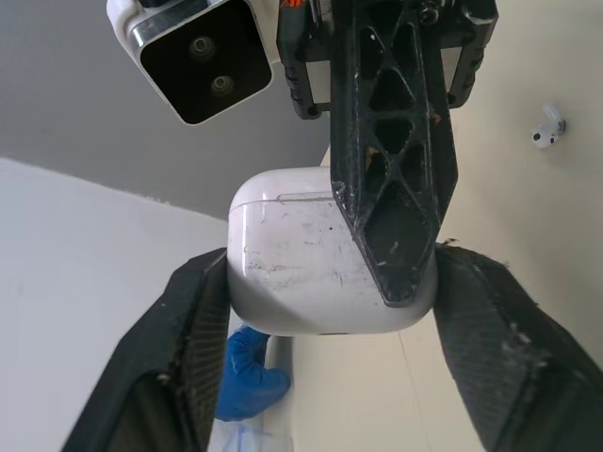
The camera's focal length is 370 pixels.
1. Is the case at pixel [291, 260] or the point at [582, 354] the nearer one?
a. the case at pixel [291, 260] b. the point at [582, 354]
b.
2. I wonder if the point at [540, 150] is further away from the camera than the point at [388, 323].
a. No b. Yes
b.
3. Compute the depth of the point at [124, 21] in camera coordinates.
a. 0.241 metres b. 0.114 metres
b.
4. In this picture, how far from the camera is the point at [207, 101]?
a. 0.060 metres b. 0.092 metres c. 0.142 metres
c.
5. What's the straight distance from the case at pixel [291, 260] over to the point at [455, 91]?
a. 0.082 metres b. 0.042 metres
a.
6. Which is the more faraway one, the point at [343, 189] or the point at [455, 91]?
a. the point at [455, 91] b. the point at [343, 189]
a.
